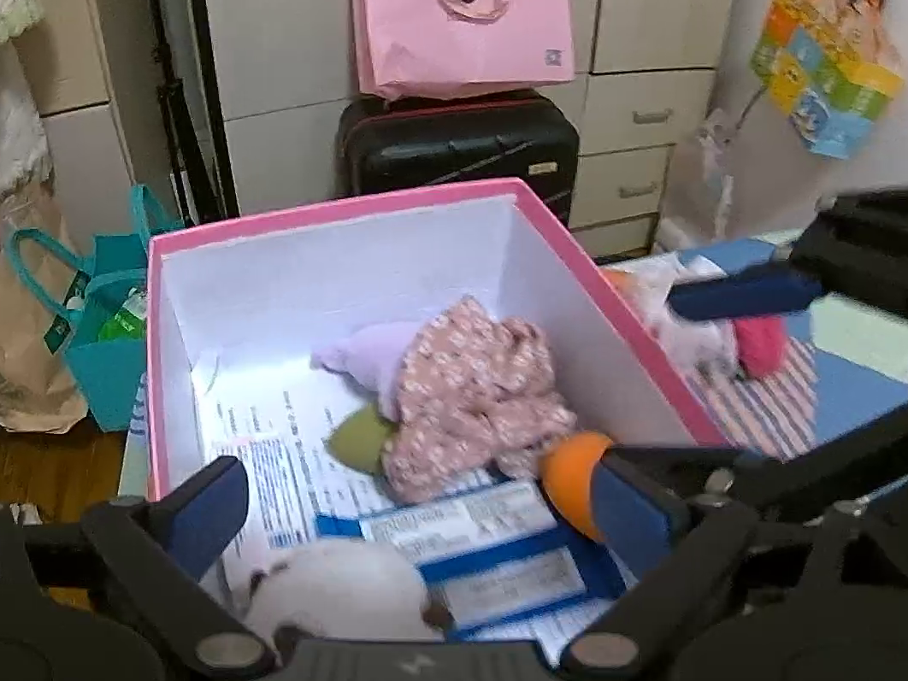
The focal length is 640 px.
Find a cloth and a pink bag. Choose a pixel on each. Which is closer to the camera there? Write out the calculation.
Cloth: pixel (480, 401), depth: about 27.4 cm
Pink bag: pixel (460, 8), depth: about 83.0 cm
Comparison: 27.4 < 83.0
Closer to the camera: cloth
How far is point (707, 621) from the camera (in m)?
0.069
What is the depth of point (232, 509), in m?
0.131
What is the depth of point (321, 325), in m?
0.368
